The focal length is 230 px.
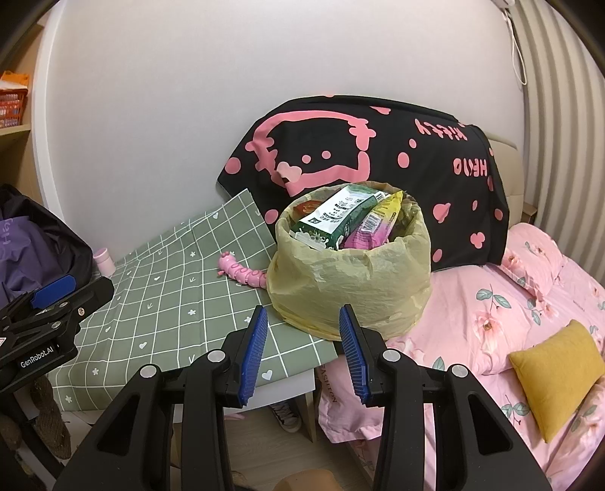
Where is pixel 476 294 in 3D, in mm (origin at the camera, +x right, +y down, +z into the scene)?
(484, 113, 513)

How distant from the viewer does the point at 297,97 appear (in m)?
0.509

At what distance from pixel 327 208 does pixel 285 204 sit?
20.6 cm

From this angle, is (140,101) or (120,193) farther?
(120,193)

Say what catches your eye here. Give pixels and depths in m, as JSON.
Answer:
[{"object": "yellow-lined bin", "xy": [352, 283], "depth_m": 0.243}]

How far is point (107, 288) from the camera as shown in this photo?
0.405ft

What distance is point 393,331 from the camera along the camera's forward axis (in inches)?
11.27

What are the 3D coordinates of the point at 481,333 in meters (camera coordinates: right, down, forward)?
(0.427, 0.189, 0.413)

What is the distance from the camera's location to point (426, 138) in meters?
0.550

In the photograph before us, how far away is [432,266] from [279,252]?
57.5cm

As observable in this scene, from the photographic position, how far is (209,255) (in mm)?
504

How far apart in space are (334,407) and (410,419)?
448 millimetres

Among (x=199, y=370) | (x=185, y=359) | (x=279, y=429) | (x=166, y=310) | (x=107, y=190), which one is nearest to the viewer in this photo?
(x=199, y=370)

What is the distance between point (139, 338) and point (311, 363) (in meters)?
0.285

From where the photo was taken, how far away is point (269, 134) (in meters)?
0.485

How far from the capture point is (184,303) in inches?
14.85

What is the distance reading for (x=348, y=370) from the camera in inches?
15.77

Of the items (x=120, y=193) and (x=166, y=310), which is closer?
(x=166, y=310)
